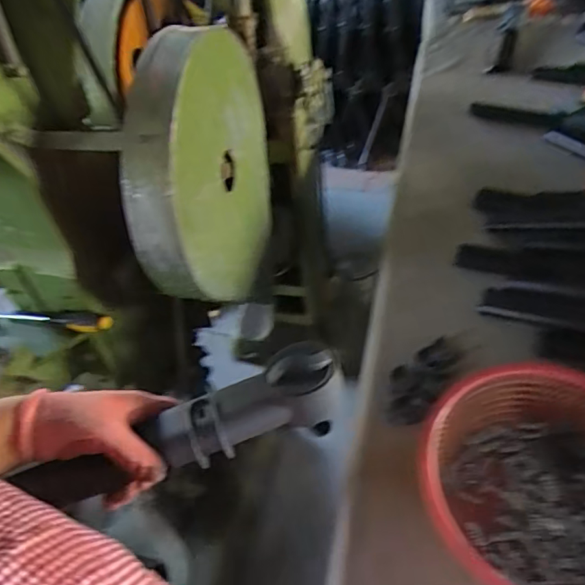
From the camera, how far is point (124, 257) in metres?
0.779

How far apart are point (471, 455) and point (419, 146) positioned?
2.498ft

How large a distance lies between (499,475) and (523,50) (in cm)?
127.4

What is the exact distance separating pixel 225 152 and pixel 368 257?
3.861 feet

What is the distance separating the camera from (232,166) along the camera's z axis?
33.77 inches

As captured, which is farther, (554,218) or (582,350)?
(554,218)

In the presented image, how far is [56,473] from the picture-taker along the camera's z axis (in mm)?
427

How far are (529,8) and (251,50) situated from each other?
1141mm

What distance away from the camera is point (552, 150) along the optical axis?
46.64 inches

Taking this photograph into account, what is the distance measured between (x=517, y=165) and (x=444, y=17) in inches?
34.99

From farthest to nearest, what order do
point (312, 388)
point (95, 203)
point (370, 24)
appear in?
1. point (370, 24)
2. point (95, 203)
3. point (312, 388)

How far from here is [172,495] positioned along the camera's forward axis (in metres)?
1.287

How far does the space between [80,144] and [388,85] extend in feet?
6.103

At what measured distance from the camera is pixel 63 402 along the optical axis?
42.9 centimetres

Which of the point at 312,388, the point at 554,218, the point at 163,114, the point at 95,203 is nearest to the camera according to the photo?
the point at 312,388

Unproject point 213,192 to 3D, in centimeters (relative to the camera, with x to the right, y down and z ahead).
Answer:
(-12.6, -15.8, 80.6)

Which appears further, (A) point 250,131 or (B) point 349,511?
(A) point 250,131

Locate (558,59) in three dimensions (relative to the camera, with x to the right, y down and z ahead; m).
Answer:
(0.730, -0.637, 1.390)

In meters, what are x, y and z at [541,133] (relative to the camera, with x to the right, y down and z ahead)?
(0.600, -0.383, 1.221)

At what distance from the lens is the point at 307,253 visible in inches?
67.86

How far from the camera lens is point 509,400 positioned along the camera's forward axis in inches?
27.74

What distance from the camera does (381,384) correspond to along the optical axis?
784 mm

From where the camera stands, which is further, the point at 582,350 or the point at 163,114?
the point at 582,350
